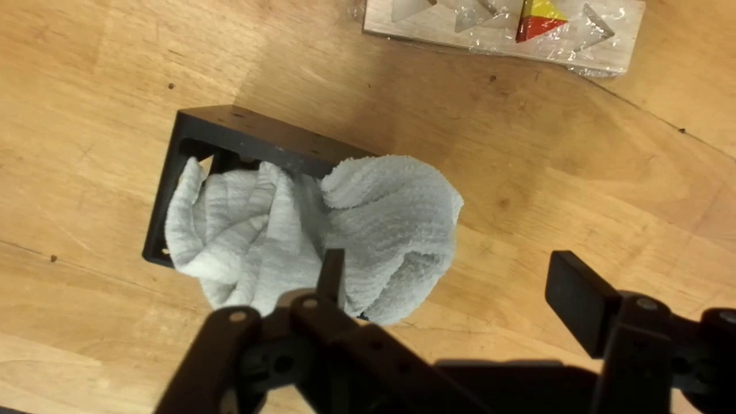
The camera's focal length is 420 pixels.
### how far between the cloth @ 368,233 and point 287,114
They're about 164 mm apart.

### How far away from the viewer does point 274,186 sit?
Approximately 224 mm.

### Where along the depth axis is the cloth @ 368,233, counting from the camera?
Somewhere near 206 mm.

